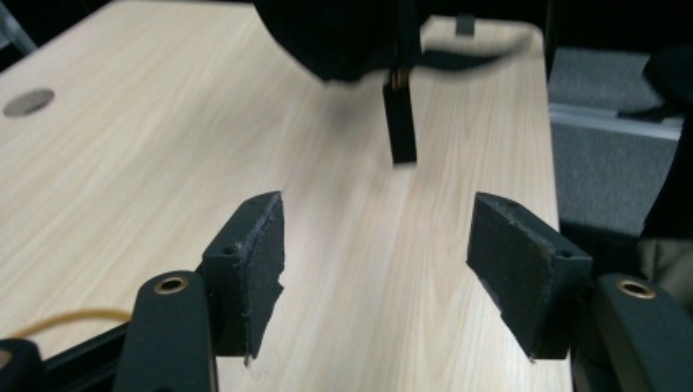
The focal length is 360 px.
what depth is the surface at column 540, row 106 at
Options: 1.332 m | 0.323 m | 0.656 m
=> 0.323 m
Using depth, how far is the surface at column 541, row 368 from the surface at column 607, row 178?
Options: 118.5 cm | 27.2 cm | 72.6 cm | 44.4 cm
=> 118.5 cm
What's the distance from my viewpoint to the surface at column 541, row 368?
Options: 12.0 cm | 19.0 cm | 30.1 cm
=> 19.0 cm
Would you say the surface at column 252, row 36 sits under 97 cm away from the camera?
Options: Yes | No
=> Yes
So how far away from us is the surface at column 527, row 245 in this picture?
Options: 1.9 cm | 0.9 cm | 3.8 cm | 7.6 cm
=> 7.6 cm
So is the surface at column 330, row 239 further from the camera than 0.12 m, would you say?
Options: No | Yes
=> Yes
